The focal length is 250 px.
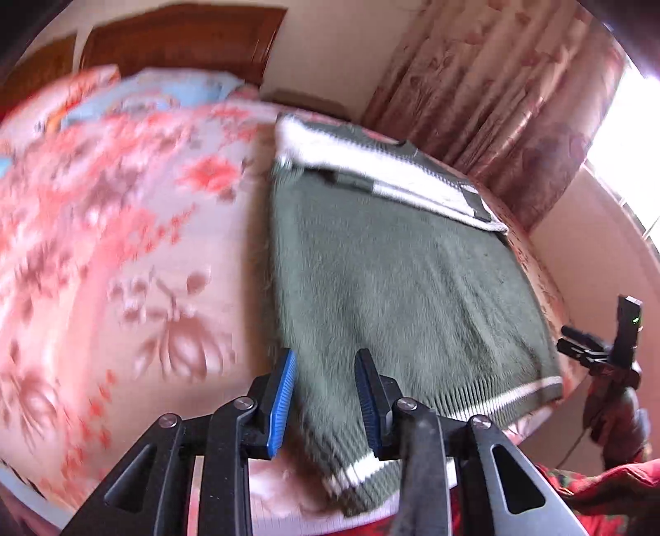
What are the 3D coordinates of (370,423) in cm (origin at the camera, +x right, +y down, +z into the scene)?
(1.5, 4.6, 7.6)

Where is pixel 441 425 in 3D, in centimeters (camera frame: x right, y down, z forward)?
(3.8, 4.5, 6.9)

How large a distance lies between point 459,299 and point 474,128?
0.746 meters

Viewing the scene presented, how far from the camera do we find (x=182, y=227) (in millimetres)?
167

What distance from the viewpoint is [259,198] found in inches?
8.43

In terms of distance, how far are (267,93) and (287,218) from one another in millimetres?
1715

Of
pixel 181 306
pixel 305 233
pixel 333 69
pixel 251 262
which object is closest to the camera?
pixel 181 306

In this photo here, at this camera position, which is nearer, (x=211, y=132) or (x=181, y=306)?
(x=181, y=306)

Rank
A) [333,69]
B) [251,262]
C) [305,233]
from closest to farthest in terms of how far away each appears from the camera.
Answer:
[251,262] < [305,233] < [333,69]

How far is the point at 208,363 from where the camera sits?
125 mm

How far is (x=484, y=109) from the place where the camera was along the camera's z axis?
54.4 centimetres

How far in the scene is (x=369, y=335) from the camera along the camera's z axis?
165 millimetres

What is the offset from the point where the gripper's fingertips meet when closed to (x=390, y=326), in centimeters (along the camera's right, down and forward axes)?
(4.6, -0.7, 4.4)

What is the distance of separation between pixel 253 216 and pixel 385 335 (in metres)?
0.140

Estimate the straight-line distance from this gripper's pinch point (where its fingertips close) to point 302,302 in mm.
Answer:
41

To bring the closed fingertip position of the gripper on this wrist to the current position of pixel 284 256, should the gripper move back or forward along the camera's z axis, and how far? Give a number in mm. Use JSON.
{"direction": "forward", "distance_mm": 42}

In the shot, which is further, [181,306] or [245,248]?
[245,248]

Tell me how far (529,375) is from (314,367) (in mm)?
252

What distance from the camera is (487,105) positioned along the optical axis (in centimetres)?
52.5

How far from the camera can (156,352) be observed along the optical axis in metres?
0.115

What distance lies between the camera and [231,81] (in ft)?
3.085

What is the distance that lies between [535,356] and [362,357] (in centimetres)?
27.9

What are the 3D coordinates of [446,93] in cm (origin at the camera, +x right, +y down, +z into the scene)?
(49.4, -79.1, 71.9)

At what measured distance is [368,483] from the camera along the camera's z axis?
0.092 meters

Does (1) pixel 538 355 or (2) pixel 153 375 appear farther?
(1) pixel 538 355

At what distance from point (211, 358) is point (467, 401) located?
0.595 ft

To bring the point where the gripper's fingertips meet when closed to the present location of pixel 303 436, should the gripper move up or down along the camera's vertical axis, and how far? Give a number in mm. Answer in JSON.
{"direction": "down", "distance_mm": 39}
